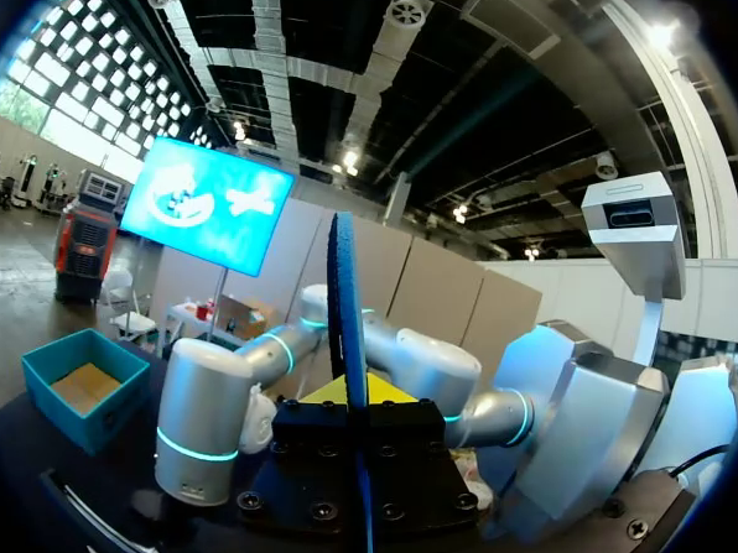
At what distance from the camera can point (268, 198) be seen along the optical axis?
1.414 metres

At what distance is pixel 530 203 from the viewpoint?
257.95 inches

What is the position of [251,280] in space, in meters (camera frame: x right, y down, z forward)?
(-1.029, 0.034, 2.149)

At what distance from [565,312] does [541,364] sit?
7.940 feet

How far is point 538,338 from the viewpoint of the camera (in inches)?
17.80

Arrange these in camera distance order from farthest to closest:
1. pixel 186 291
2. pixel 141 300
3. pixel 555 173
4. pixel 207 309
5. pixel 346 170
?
1. pixel 346 170
2. pixel 555 173
3. pixel 141 300
4. pixel 186 291
5. pixel 207 309

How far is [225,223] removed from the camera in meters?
1.346

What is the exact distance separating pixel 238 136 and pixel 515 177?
9.227 meters

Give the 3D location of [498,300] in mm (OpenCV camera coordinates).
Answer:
(1286, 235, 2375)

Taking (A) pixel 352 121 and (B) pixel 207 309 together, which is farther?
(A) pixel 352 121

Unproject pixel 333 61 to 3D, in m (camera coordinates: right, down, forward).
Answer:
(-0.705, -4.562, 4.121)

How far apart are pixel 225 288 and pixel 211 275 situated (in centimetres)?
22.9

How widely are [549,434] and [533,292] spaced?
2.578m

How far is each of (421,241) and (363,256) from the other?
526 millimetres

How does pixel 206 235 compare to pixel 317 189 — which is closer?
pixel 206 235

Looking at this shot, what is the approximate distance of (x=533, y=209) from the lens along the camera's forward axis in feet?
22.281

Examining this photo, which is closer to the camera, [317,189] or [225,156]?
[225,156]

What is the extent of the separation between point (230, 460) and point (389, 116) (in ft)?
23.281

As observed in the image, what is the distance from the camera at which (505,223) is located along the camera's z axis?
24.841ft

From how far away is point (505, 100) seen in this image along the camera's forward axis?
3.561m

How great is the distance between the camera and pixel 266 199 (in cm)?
141.3

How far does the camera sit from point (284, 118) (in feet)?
21.385

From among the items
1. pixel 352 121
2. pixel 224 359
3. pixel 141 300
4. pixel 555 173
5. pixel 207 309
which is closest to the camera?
pixel 224 359
